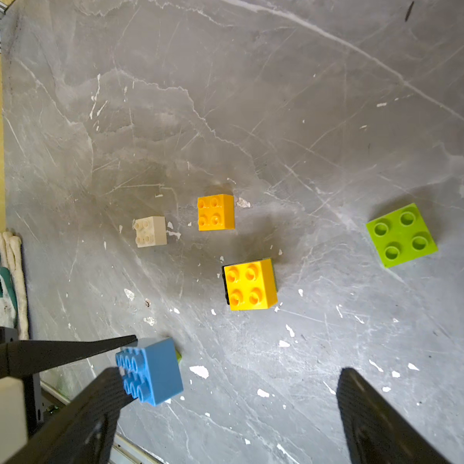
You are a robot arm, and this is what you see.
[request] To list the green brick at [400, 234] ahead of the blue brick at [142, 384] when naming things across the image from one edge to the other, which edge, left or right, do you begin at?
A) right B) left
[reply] A) right
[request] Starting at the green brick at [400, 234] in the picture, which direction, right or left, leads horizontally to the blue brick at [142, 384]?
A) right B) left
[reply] B) left
